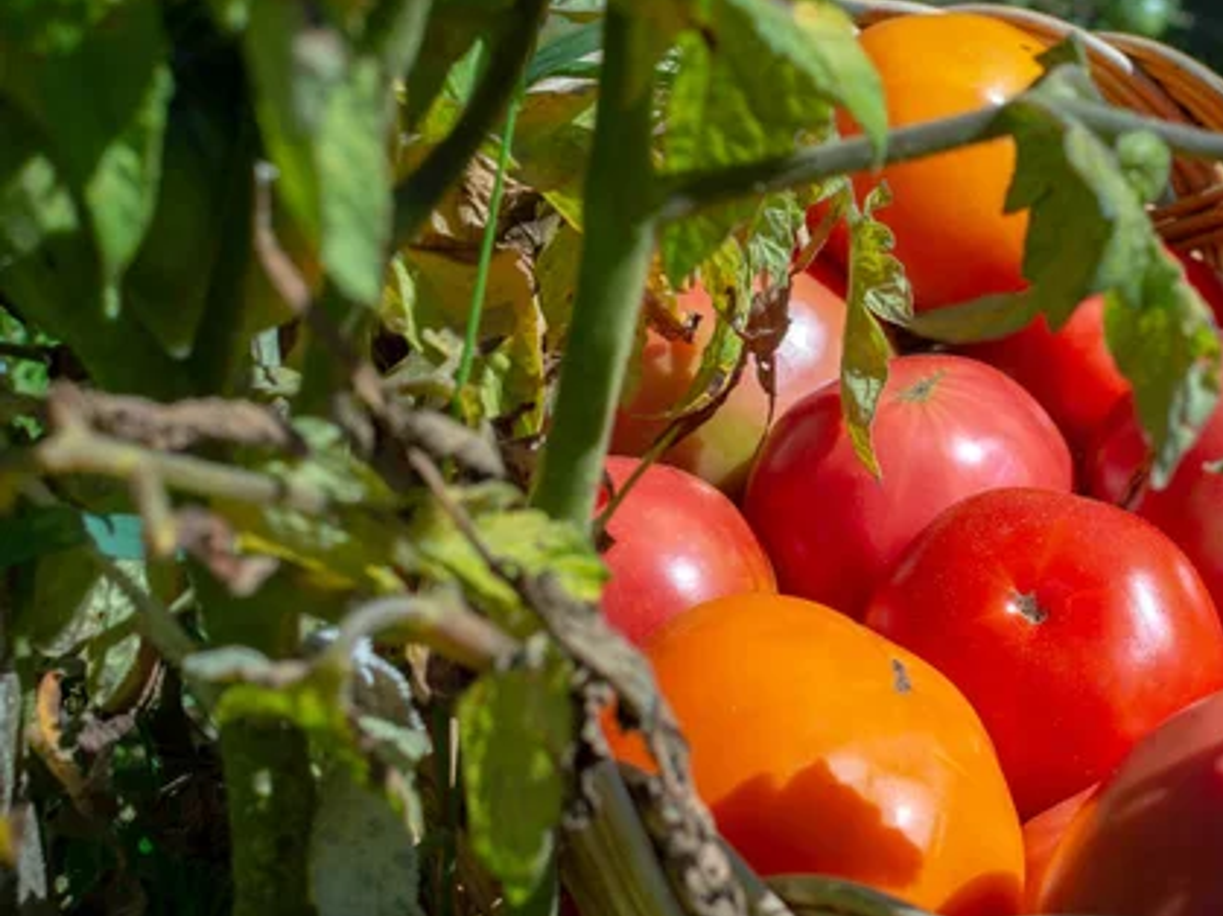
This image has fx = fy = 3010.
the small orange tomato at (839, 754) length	9 cm
